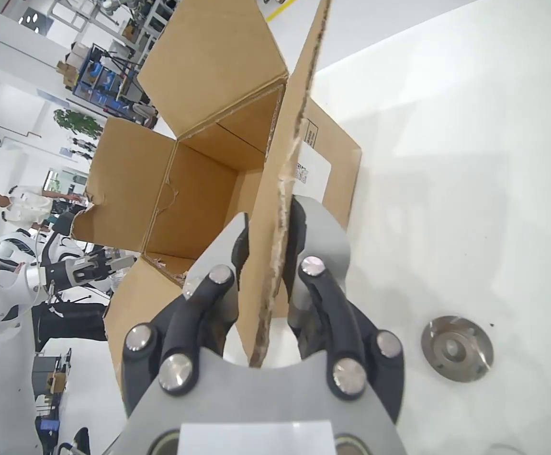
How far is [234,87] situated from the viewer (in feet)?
0.872

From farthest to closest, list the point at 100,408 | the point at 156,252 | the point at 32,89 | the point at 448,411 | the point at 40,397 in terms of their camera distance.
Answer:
the point at 32,89 > the point at 40,397 > the point at 100,408 > the point at 156,252 > the point at 448,411

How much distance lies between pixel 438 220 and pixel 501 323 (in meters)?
0.104

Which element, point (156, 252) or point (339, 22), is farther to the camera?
point (339, 22)

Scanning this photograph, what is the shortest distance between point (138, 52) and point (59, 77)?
72.04 inches

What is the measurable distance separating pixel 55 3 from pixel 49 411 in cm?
702.2

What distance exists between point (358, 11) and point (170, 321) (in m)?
1.822

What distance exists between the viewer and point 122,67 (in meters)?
3.869

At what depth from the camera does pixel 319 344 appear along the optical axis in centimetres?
7.2

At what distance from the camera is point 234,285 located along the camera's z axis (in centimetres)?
8.4

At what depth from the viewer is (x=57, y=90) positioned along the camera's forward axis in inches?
159.04

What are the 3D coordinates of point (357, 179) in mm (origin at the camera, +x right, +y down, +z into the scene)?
(111, -66, 314)

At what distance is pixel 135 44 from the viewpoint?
147.09 inches

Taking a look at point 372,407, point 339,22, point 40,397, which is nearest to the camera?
point 372,407

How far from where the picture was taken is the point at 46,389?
10.526 ft

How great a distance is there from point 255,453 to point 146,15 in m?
5.486

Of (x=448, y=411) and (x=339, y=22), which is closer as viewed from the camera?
(x=448, y=411)

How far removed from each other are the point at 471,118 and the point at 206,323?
1.037ft

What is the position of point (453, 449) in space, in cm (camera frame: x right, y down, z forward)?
(15.5, 19.3, 18.7)

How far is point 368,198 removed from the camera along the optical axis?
298mm

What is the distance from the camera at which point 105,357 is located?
260.5cm

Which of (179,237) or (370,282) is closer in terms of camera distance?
(370,282)

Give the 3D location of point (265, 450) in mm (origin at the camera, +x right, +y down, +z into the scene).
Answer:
(-2, 46, 47)
